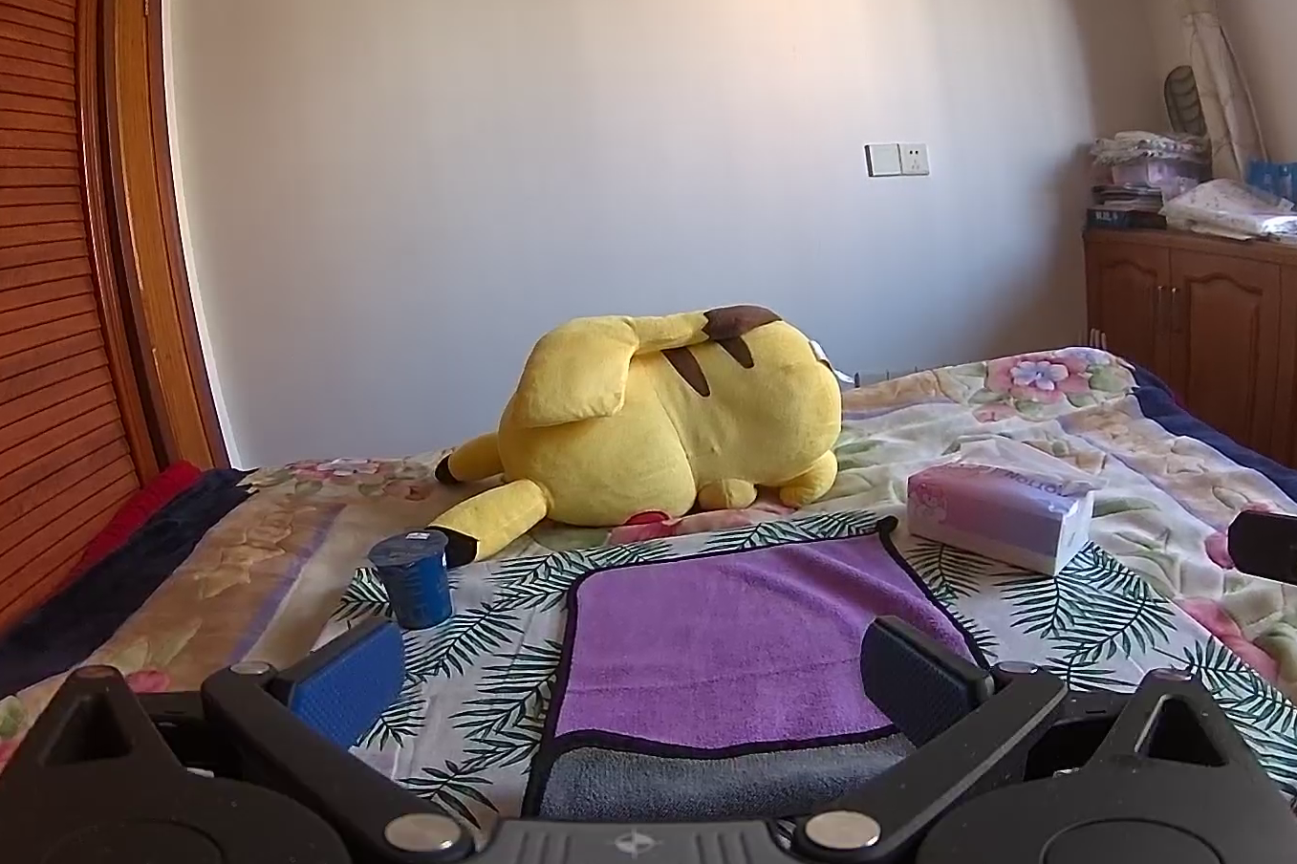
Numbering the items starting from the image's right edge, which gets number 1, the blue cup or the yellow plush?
The yellow plush.
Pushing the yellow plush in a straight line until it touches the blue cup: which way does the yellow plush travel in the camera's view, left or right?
Left.
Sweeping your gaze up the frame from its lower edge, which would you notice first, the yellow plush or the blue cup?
The blue cup.
